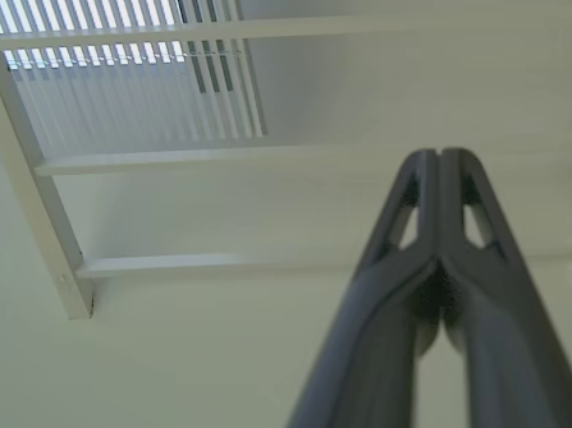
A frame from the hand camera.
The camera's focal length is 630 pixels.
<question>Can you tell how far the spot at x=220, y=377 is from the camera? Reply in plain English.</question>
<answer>The camera is separated from the spot at x=220, y=377 by 108.9 centimeters.</answer>
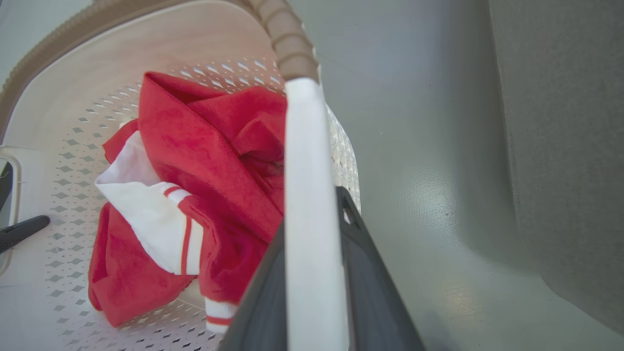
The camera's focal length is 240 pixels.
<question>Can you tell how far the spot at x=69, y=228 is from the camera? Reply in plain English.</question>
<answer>The camera is separated from the spot at x=69, y=228 by 21.6 centimeters.</answer>
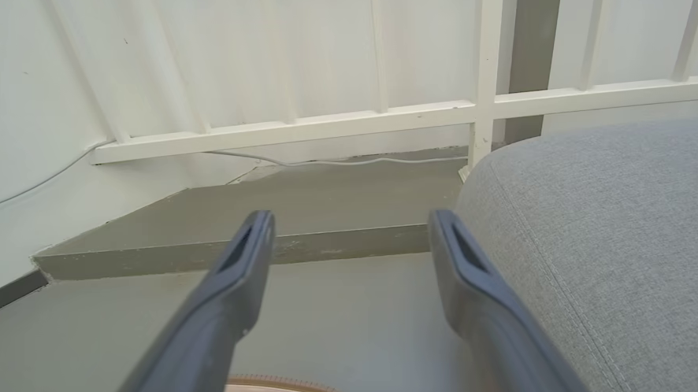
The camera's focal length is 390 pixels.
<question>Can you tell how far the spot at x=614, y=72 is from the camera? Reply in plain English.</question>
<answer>The camera is separated from the spot at x=614, y=72 by 78.3 centimeters.</answer>
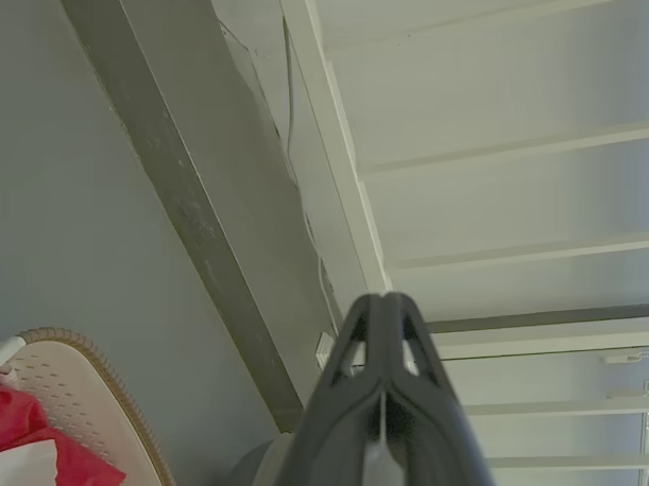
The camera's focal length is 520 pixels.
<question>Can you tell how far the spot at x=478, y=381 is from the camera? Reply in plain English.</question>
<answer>The camera is separated from the spot at x=478, y=381 by 121.1 centimeters.</answer>
